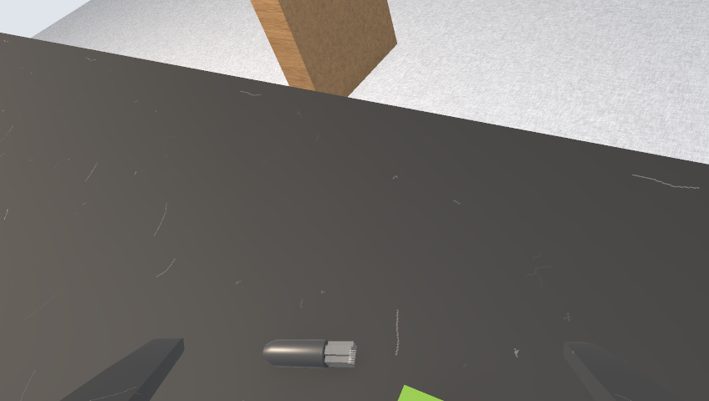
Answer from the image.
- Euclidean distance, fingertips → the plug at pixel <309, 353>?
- roughly 12.3 centimetres
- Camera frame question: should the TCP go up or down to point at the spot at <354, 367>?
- down
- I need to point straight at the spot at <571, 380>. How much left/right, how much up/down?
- right: 9.4 centimetres, down: 5.9 centimetres
